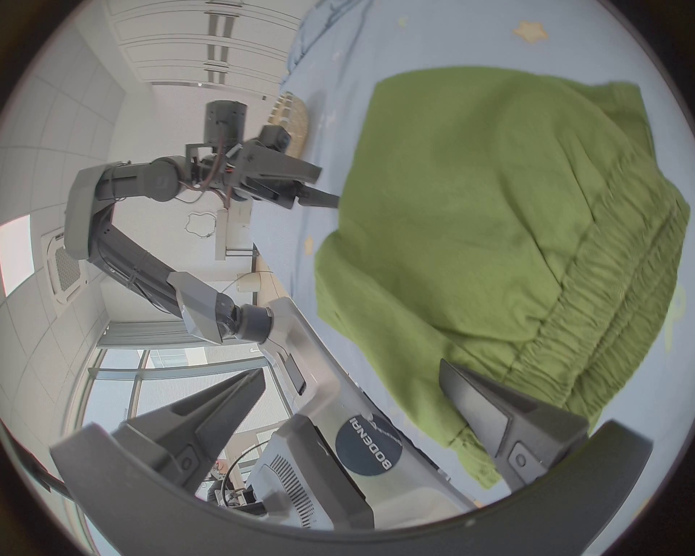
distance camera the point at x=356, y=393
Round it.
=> Approximately 24 centimeters.
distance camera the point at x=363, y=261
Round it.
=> Approximately 16 centimeters.
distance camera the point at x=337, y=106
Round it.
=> Approximately 26 centimeters.
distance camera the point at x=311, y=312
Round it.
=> Approximately 33 centimeters.
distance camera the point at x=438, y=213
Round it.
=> Approximately 12 centimeters.
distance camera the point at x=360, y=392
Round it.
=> Approximately 24 centimeters.
